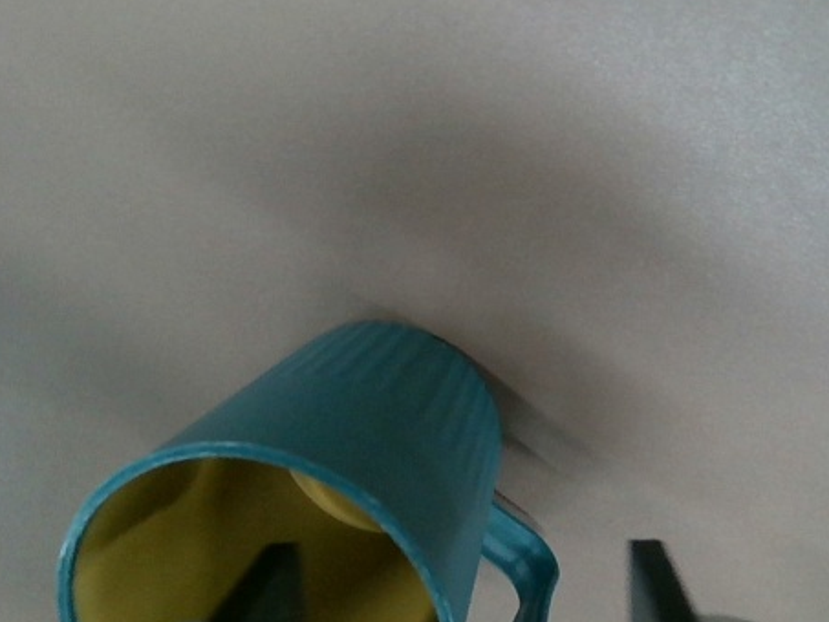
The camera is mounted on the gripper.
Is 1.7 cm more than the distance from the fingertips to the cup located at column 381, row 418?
No.
